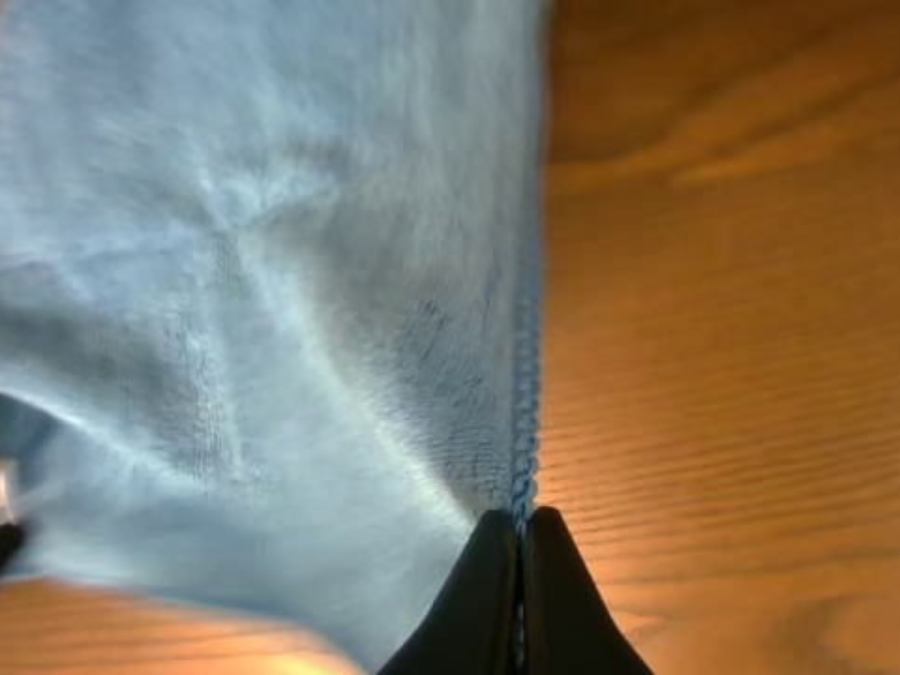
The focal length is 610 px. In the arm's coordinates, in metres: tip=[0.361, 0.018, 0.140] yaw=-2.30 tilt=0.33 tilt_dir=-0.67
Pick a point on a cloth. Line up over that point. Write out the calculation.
Cloth: at (233, 212)
Spot straight below the gripper: (526, 386)
Gap right in the picture ~ -0.114 m
Gap up in the picture ~ 0.067 m
Picture right, in the arm's axes = (cos(yaw), sin(yaw)) = (cos(-2.30), sin(-2.30)) = (-0.666, -0.746)
Picture up, in the arm's axes = (-sin(yaw), cos(yaw)) = (0.746, -0.666)
Move = gap right * picture right + gap up * picture up = -0.114 * (-0.666, -0.746) + 0.067 * (0.746, -0.666) = (0.126, 0.040) m
Goal = tip + move = (0.361, 0.018) + (0.126, 0.040) = (0.487, 0.058) m
Distance to move = sqrt(0.126**2 + 0.040**2) = 0.132 m
Lined up before the move (within 0.02 m)? 0.132 >= 0.02, so no
